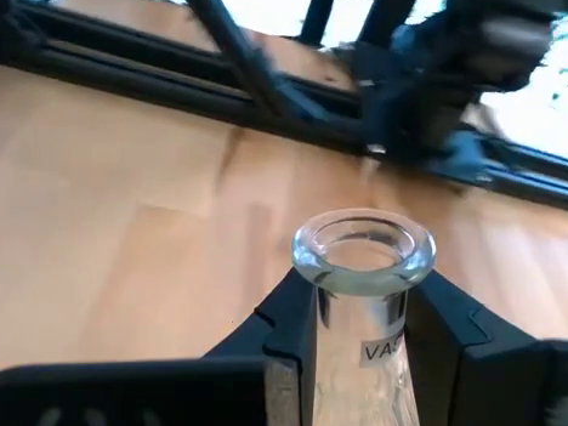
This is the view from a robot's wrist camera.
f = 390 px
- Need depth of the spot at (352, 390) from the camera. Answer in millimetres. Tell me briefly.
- Looks like 114 mm.
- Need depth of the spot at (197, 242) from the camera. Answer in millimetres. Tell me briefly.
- Looks like 254 mm.
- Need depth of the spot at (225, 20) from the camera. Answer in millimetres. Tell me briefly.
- Looks like 279 mm.
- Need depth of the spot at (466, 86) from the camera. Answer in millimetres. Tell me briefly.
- Looks like 297 mm.
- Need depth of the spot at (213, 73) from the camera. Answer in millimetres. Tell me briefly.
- Looks like 346 mm.
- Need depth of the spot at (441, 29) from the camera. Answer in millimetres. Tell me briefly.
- Looks like 281 mm.
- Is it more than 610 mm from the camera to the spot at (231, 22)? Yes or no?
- no
